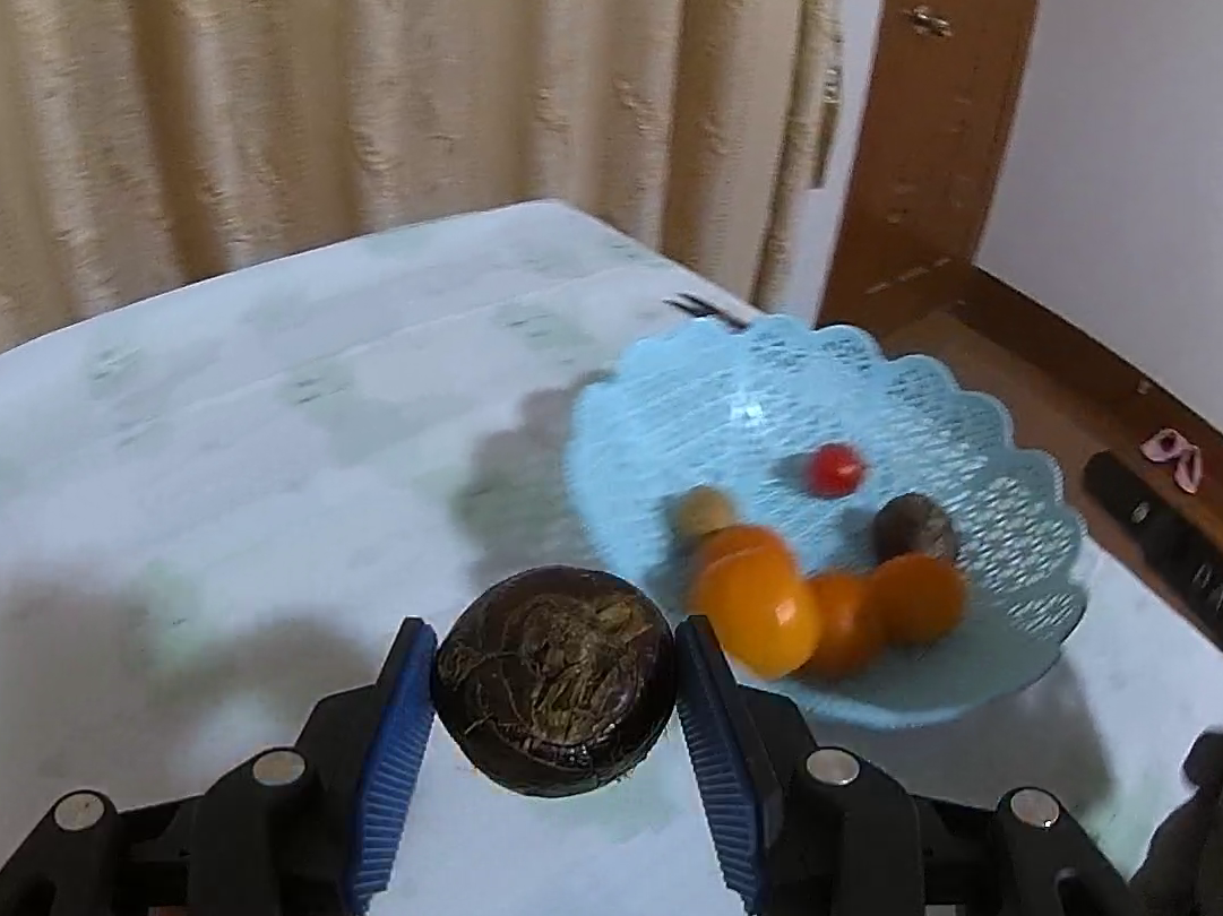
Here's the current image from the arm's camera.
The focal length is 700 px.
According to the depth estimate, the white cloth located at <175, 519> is 28.3 cm from the camera.
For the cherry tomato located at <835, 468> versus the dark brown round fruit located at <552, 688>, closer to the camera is the dark brown round fruit.
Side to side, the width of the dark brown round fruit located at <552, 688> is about 3.9 cm.
